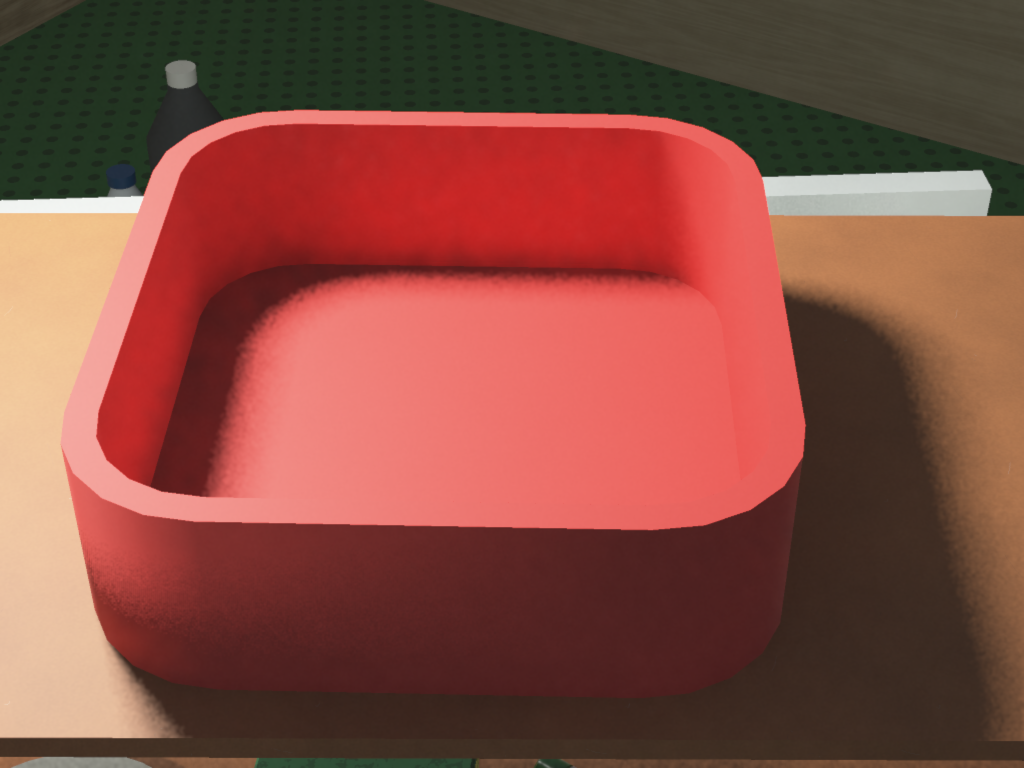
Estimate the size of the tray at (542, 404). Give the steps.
Physical size ≈ 15.4 cm
Edges: (70, 395), (802, 410)
Size in the image = √((802 − 70)² + (410 − 395)²) = 732 px
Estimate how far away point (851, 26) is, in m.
3.394
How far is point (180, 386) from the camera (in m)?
0.439
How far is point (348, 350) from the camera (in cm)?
45.2
